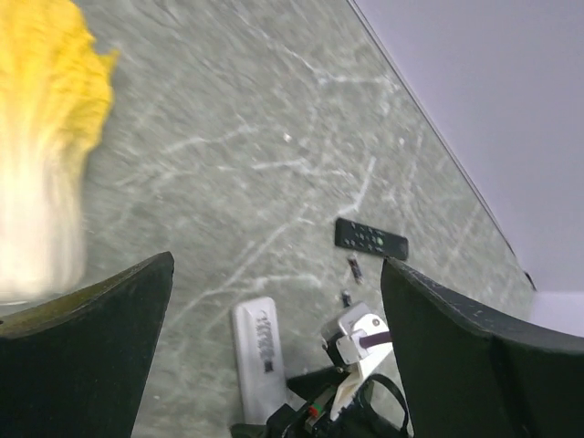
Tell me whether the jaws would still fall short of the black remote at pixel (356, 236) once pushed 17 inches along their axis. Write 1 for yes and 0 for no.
0

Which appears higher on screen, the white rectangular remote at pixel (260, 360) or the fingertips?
the fingertips

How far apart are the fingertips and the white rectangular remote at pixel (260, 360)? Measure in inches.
~9.7 inches

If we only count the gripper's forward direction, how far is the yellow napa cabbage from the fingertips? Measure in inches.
~4.7 inches

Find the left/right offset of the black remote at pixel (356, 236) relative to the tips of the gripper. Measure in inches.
right 3.6 inches

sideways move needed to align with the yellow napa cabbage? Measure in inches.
left 5.6 inches

